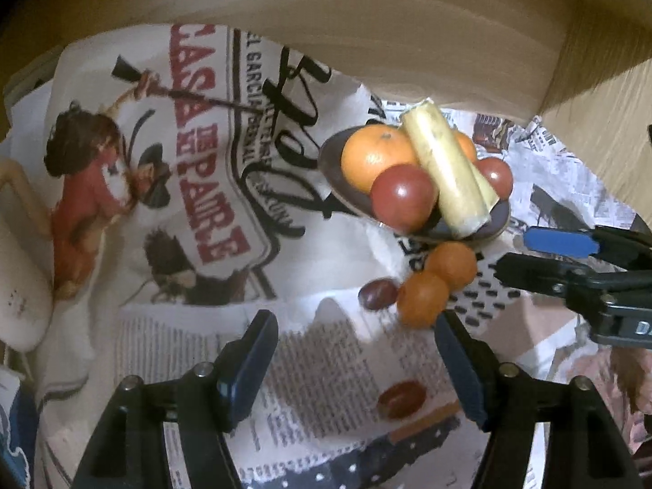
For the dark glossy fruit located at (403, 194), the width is 1.6 in.
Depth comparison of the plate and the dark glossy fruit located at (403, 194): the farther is the plate.
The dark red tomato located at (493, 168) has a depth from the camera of 9.1 in.
